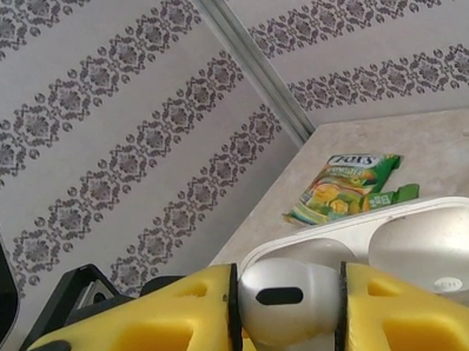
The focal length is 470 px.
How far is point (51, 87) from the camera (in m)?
0.69
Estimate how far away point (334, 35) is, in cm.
75.6
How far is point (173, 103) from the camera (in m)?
0.81
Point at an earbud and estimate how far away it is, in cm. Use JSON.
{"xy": [277, 298], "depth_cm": 8.0}
